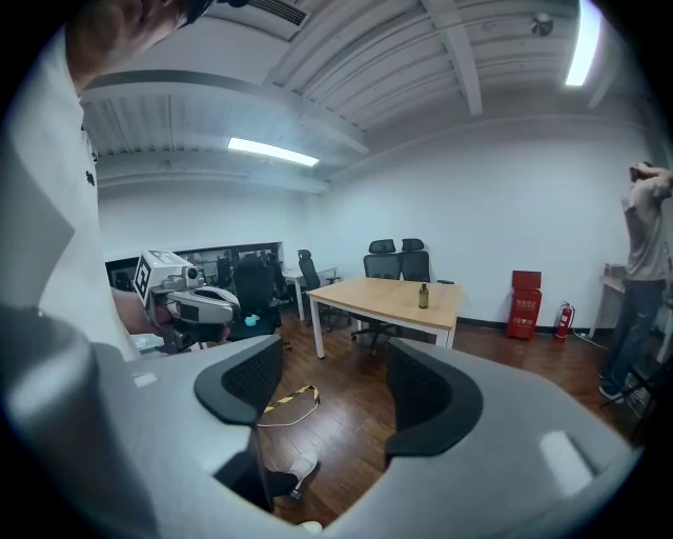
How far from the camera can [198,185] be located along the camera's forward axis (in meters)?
1.569

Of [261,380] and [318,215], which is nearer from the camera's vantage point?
[261,380]

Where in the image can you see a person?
(644, 262)

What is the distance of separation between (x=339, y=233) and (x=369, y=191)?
76.1 centimetres

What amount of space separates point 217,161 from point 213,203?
56.0 centimetres

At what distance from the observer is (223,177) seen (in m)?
1.628

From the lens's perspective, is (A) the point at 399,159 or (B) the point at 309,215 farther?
(B) the point at 309,215

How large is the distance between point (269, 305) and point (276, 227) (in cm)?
155.5

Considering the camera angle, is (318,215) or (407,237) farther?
(318,215)

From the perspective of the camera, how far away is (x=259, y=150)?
44.89 inches

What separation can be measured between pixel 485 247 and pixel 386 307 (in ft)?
4.313

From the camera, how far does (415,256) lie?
5.333 ft

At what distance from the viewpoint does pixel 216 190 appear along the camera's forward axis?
1739 millimetres

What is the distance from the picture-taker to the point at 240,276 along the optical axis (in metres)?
1.273

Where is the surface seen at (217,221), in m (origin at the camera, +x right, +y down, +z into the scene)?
(-1.634, -0.616, 1.811)

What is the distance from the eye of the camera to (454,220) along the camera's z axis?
4.430 ft

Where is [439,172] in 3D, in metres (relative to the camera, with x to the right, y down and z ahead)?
(1.049, -0.982, 1.337)

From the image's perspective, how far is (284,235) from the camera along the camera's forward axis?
2529mm
